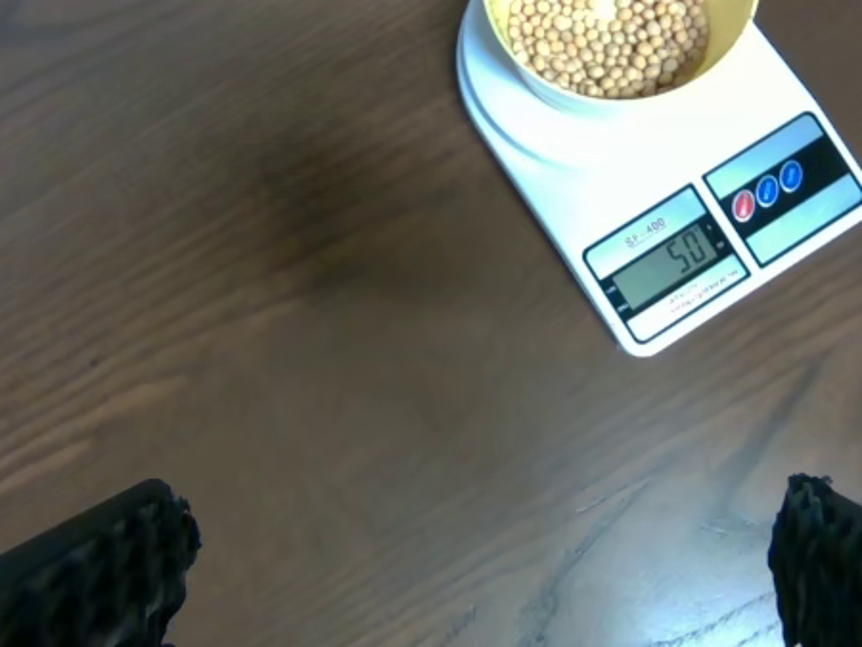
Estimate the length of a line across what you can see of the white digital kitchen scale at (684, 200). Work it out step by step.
Physical size ≈ 15.2 cm
Edges: (524, 200), (766, 41)
Size in the image = √((766 − 524)² + (200 − 41)²) = 290 px
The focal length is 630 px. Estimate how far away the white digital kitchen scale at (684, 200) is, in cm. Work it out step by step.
Depth = focal length × physical size ÷ size in the image = 630 × 15.2 ÷ 290 = 33.0 cm
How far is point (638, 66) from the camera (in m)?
0.29
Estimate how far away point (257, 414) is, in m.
0.32
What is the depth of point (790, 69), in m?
0.35
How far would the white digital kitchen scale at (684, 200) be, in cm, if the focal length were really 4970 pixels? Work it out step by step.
Depth = focal length × physical size ÷ size in the image = 4970 × 15.2 ÷ 290 = 260.5 cm
